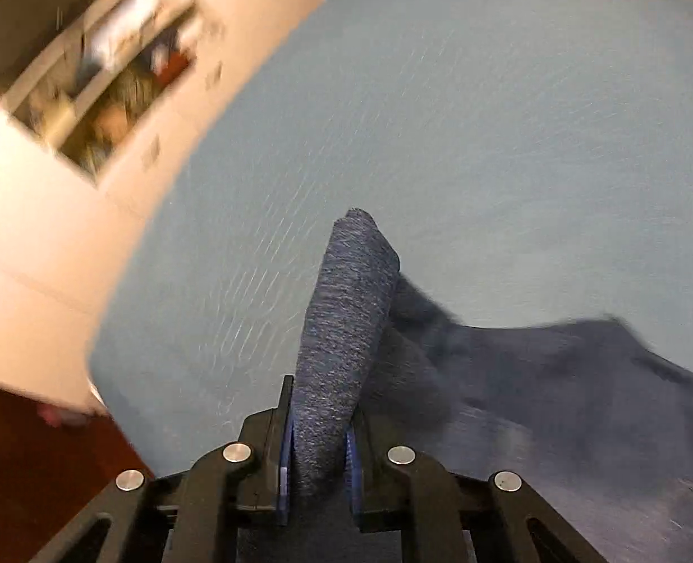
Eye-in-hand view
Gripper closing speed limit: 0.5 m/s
The surface at (x=423, y=301) or the surface at (x=242, y=107), farther from camera?
surface at (x=242, y=107)
So which is further, the surface at (x=249, y=134) or the surface at (x=102, y=463)?
surface at (x=102, y=463)
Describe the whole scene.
Two black gripper fingers pinch up part of a dark blue fabric item lying on a large, blue-grey surface that looks like a bed or mattress. At the upper left is a blurry, cream-coloured piece of furniture with open shelves holding assorted items. A dark reddish-brown floor shows at the lower left.
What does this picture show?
A black two-fingered gripper is holding a fold of dark blue cloth above a wide, pale blue-grey padded surface.
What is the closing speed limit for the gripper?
The gripper's closing speed limit is 0.5 m/s.
distance camera the bed seen at (x=485, y=127)
(Unit: centimeters) Number only.
41.4
Report the depth value at the surface at (x=486, y=85). (Unit: centimeters) Number only.
44.7
